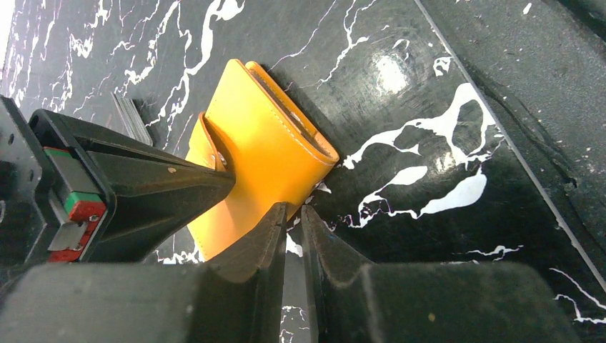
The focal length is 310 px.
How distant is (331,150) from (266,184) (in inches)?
1.42

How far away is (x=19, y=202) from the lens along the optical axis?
0.078m

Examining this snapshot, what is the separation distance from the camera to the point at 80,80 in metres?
0.334

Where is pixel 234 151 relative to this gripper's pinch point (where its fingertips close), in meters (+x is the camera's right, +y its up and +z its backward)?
(-0.031, 0.030, -0.015)

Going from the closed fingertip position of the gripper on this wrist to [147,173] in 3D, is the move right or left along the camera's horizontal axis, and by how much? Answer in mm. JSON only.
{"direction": "left", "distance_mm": 54}

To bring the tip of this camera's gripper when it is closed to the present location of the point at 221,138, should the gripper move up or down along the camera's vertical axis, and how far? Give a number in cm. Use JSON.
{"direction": "up", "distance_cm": 3.7}

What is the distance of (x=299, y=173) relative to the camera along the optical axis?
0.139 m

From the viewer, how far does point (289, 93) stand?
157 mm

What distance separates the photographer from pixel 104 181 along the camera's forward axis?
9.1 cm

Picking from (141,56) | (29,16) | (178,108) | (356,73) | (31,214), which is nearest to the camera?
(31,214)

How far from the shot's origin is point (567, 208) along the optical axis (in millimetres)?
102

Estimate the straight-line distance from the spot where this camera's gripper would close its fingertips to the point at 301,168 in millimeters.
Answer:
24

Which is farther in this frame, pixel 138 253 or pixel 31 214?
pixel 138 253

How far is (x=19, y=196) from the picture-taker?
0.267ft

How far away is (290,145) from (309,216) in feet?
0.113

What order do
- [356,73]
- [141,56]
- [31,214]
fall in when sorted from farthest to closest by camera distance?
1. [141,56]
2. [356,73]
3. [31,214]

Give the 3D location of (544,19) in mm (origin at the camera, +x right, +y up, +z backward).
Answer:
(86, 53, -105)

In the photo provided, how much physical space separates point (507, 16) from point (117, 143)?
15.6 cm

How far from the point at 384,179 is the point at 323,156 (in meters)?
0.028

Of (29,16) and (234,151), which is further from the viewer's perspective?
(29,16)

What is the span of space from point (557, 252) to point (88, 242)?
14.2 centimetres

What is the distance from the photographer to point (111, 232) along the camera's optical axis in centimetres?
11.0

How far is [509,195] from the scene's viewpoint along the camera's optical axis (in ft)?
0.337

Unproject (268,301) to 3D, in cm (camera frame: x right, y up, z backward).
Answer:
(-0.7, -3.2, -7.7)

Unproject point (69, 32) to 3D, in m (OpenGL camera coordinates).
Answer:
(-0.255, 0.159, -0.342)

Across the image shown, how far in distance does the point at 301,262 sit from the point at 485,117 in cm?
10.7

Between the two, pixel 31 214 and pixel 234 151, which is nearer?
pixel 31 214
